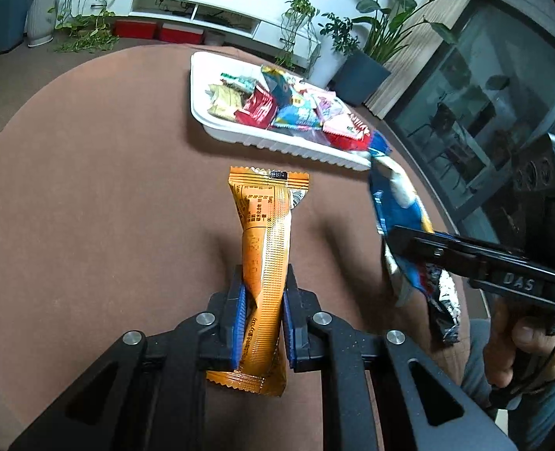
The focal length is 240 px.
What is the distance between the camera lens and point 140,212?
0.159 metres

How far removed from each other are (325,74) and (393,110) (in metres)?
1.057

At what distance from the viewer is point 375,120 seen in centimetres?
221.4

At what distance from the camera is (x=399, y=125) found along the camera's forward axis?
2.377 m

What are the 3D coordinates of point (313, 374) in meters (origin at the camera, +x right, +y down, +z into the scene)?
(0.028, 0.110, 0.153)

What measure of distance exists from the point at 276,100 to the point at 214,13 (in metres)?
1.782

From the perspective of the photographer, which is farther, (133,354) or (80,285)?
(80,285)

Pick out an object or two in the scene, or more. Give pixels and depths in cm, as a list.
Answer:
- orange snack packet (266, 234): 10.1 cm
- brown round table (95, 195): 14.5 cm
- blue packet (395, 203): 16.0 cm

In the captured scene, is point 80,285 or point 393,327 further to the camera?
point 393,327

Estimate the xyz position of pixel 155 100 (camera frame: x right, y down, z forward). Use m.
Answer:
(-0.143, -0.147, 0.230)

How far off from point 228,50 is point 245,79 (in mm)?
218

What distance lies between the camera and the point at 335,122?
0.293 meters

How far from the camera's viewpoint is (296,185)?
11.4 cm

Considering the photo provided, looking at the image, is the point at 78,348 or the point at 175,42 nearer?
the point at 78,348

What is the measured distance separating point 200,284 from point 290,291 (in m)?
0.083

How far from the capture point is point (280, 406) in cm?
13.0

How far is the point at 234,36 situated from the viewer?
4.629 ft

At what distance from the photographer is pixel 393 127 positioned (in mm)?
2369
